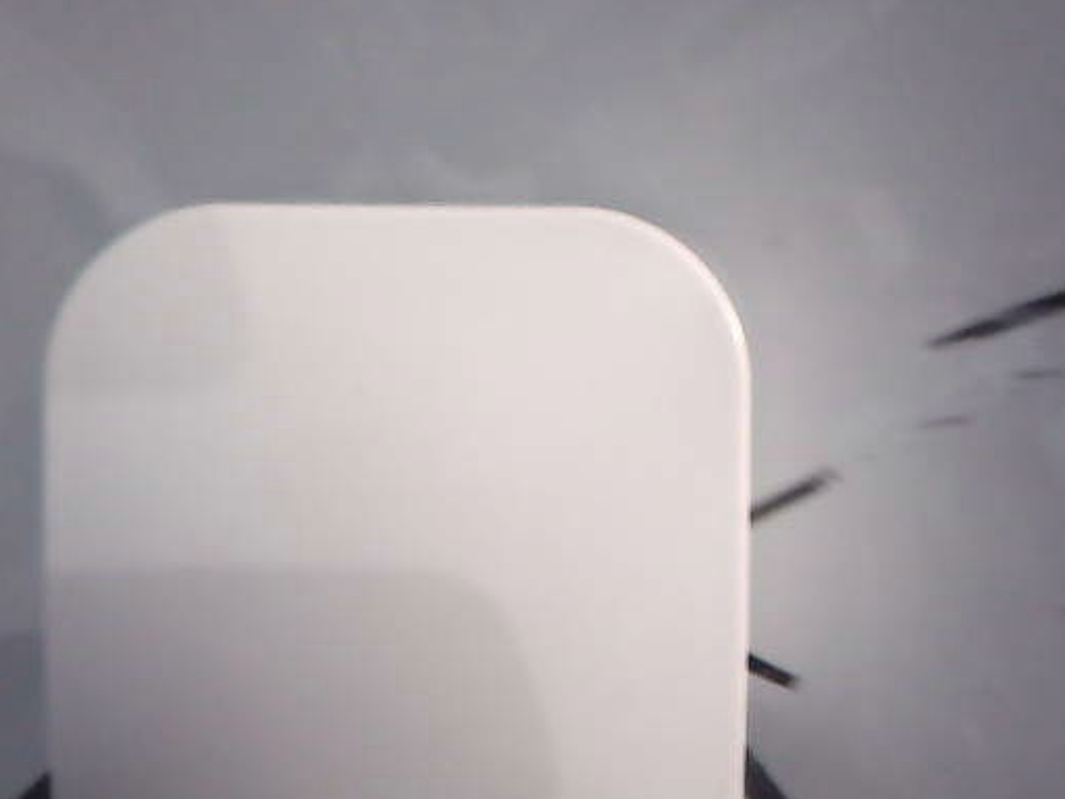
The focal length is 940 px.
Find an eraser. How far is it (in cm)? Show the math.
Position in the image: (394, 544)
Endpoints: (44, 549), (749, 549)
Span in the image = 749 - 44 = 705 px
True span: about 6.3 cm
Distance from the camera = focal length * true span / span in the image = 940 * 6.3 / 705 = 8.4 cm
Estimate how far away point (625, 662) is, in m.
0.087
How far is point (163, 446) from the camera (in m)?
0.085
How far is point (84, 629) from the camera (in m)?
0.085
